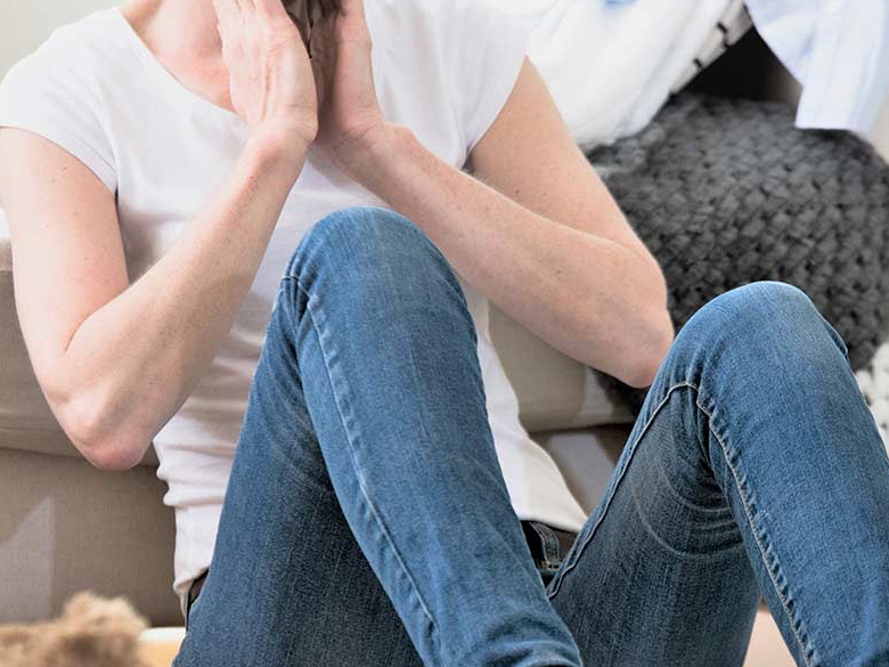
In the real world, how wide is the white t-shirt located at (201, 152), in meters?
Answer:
Probably around 0.451 m.
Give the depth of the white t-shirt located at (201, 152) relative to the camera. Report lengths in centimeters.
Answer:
The white t-shirt located at (201, 152) sits about 194.3 cm away.
